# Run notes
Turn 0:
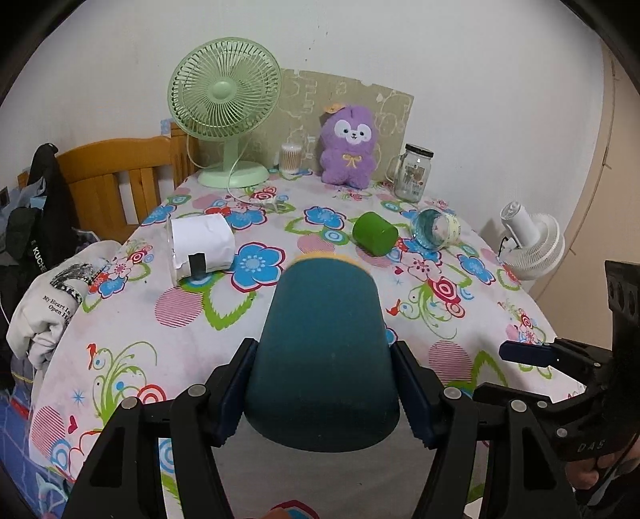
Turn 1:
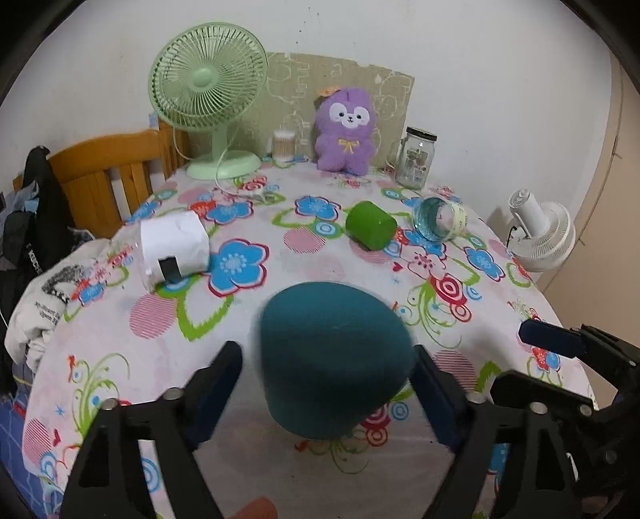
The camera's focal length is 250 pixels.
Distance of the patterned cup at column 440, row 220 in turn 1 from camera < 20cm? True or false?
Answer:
false
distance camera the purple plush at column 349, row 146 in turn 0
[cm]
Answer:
approximately 51.6cm
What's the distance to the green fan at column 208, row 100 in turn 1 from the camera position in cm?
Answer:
approximately 30.0cm
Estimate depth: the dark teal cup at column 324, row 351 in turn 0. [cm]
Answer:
approximately 8.6cm
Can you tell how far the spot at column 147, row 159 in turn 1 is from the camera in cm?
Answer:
approximately 48.0cm
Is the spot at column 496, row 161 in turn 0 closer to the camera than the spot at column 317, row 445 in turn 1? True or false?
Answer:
false
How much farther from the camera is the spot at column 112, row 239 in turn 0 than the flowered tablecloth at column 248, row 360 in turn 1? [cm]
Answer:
44.7cm
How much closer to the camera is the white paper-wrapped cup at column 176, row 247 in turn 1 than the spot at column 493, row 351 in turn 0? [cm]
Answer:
3.9cm
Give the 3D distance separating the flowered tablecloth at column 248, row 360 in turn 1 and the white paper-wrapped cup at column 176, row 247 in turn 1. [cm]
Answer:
approximately 12.3cm
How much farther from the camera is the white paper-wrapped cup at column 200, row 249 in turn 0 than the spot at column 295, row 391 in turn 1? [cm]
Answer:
15.1cm
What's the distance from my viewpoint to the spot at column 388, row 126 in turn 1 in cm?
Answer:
approximately 54.3cm
